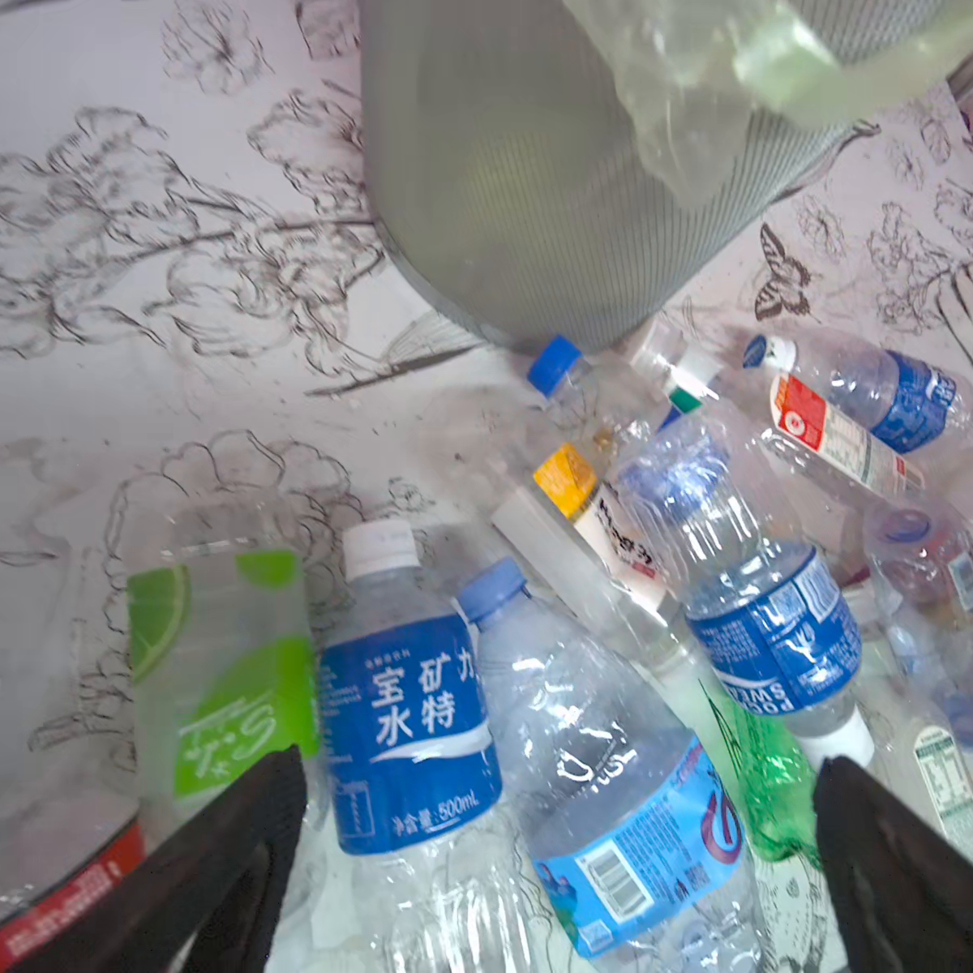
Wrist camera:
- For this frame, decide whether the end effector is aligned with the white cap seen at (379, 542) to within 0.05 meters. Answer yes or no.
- No
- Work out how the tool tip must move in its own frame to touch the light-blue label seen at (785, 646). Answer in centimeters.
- 9.1 centimeters to the right; 7.0 centimeters down; 10.7 centimeters forward
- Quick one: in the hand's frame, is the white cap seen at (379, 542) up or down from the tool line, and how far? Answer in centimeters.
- 4.0 centimeters down
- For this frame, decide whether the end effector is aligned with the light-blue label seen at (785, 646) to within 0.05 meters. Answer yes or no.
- No
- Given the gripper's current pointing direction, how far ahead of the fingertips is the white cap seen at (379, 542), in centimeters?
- Approx. 13.4 centimeters
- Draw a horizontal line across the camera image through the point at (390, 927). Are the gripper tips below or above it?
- Above
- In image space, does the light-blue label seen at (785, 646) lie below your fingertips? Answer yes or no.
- No
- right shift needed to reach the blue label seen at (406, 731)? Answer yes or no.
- No
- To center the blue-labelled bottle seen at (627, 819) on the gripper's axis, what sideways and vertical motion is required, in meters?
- 0.028 meters to the right; 0.139 meters down
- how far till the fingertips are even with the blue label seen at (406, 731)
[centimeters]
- Approx. 7.7 centimeters
